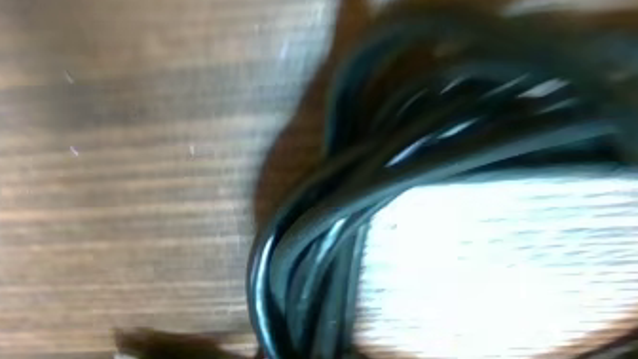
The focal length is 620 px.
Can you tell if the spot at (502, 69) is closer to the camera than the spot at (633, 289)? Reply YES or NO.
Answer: YES
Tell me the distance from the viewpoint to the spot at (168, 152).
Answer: 11.9 cm
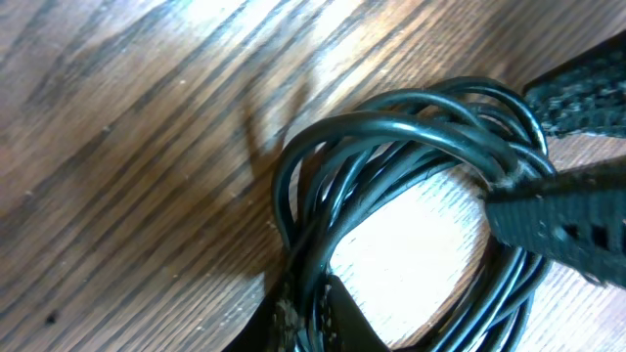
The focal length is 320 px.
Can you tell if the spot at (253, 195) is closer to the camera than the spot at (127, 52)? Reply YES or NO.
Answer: NO
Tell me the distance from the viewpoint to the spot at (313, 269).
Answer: 9.3 cm
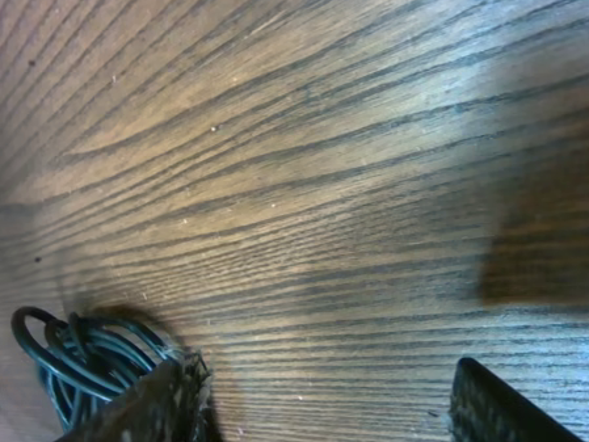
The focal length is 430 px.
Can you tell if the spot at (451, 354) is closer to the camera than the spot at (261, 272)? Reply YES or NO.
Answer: YES
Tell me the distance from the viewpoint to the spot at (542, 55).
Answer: 8.5 cm
